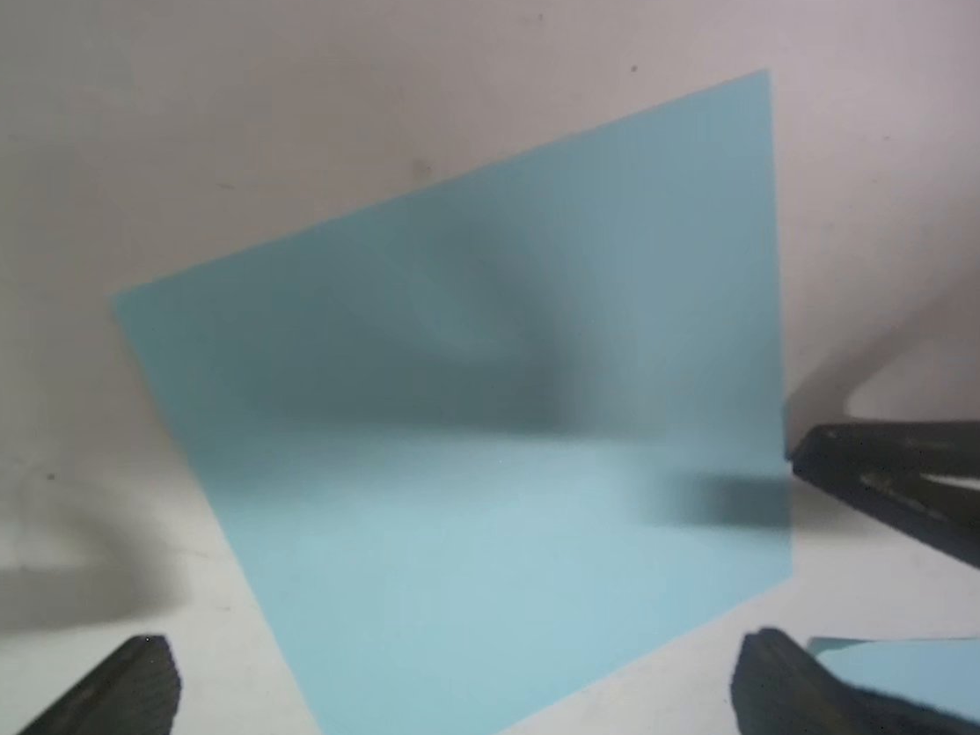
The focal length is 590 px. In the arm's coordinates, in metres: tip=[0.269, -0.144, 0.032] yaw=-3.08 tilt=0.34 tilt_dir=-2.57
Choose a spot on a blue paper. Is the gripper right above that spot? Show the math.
Blue paper: at (471, 388)
Where the gripper would land: (420, 552)
Offset right in the image ≈ 0.010 m
Offset up in the image ≈ 0.032 m
Image right, in the arm's axes = (cos(yaw), sin(yaw)) = (cos(-3.08), sin(-3.08)) = (-0.998, -0.062)
Image up, in the arm's axes = (-sin(yaw), cos(yaw)) = (0.062, -0.998)
Move = offset right × image right + offset up × image up = 0.010 × (-0.998, -0.062) + 0.032 × (0.062, -0.998) = (-0.008, -0.033) m
Target = tip + move = (0.269, -0.144) + (-0.008, -0.033) = (0.261, -0.177) m
Length of the move = √((-0.008)² + (-0.033)²) = 0.034 m
Lined up (within 0.02 m)? 0.034 ≥ 0.02, so no
